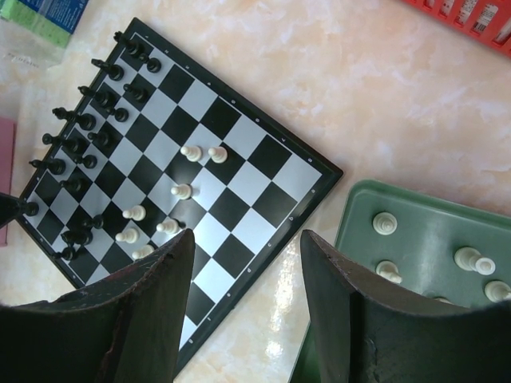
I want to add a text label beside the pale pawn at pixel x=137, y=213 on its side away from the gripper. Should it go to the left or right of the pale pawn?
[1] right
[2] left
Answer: [2]
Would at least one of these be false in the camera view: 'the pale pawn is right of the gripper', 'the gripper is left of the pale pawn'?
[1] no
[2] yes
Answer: [2]
